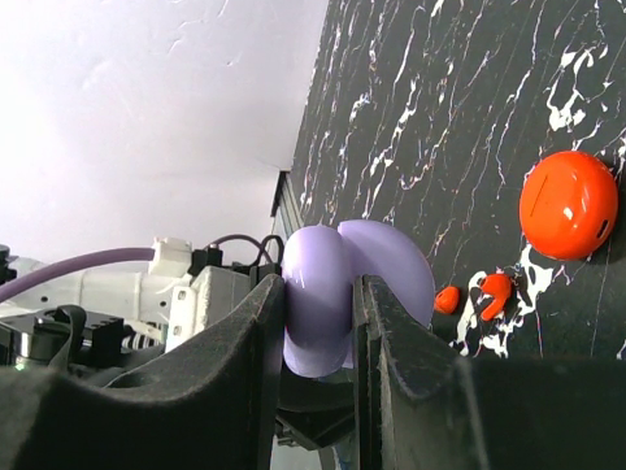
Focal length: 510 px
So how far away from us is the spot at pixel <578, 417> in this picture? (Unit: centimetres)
It's 3.1 centimetres away.
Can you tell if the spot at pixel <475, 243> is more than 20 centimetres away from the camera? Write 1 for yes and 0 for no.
1
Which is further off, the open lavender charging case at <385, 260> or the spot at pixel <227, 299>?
The spot at pixel <227, 299> is further away.
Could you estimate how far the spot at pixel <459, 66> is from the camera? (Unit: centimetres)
35.2 centimetres or so.
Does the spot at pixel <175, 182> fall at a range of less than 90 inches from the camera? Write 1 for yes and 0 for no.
1
